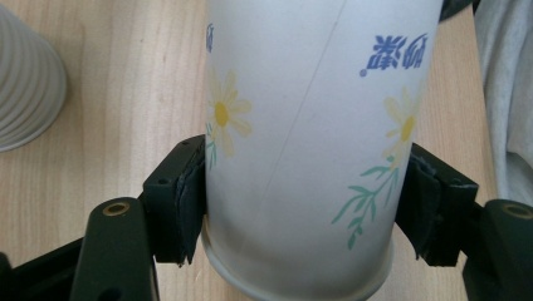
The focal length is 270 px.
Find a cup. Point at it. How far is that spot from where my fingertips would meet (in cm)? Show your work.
Where the fingertips would meet: pixel (291, 166), depth ≈ 11.2 cm
Cup: pixel (302, 156), depth ≈ 6.2 cm
Forward = object depth - fingertip depth = 6.2 - 11.2 = -5.0 cm
Right of the fingertips ≈ -0.2 cm
Down from the fingertips ≈ -0.5 cm
Total distance = √(forward² + right² + down²) = √((-5.0)² + (-0.2)² + (-0.5)²) = 5.0 cm
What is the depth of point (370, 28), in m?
0.053
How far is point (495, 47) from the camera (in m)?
0.187
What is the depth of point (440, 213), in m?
0.071
